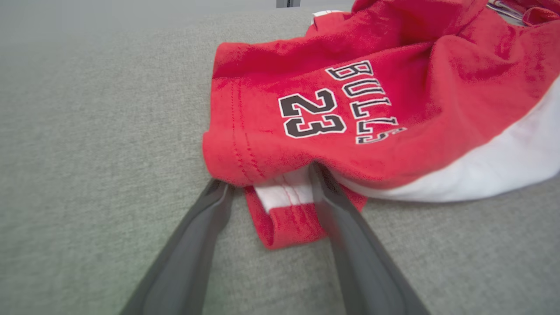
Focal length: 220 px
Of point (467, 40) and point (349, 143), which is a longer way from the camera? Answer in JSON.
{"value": "point (467, 40)"}

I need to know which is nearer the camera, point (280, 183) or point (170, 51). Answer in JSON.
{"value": "point (280, 183)"}

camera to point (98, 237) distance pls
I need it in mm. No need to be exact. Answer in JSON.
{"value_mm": 88}

